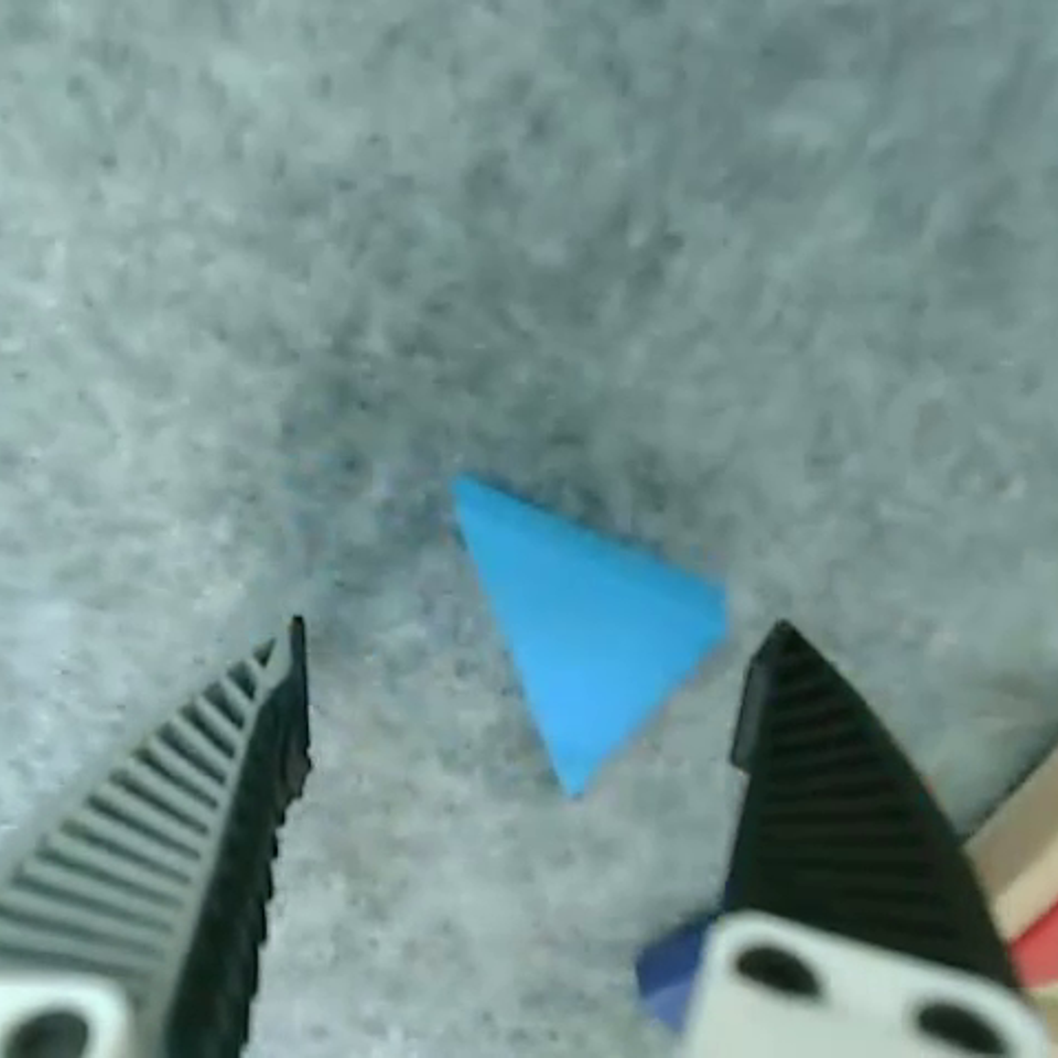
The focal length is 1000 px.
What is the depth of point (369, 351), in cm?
8.9
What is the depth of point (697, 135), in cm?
7.7
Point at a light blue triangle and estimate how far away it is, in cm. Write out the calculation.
Location: (589, 624)
Edges: (505, 641), (686, 571)
Apparent size = sqrt((686 - 505)**2 + (641 - 571)**2) = 194 px
Actual size ~ 2.0 cm
Distance = focal length * actual size / apparent size = 1000 * 2.0 / 194 = 10.3 cm
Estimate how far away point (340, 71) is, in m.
0.074
